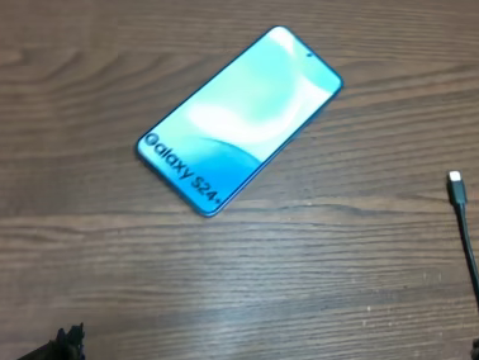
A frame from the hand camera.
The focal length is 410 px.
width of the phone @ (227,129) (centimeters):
7
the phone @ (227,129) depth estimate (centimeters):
30
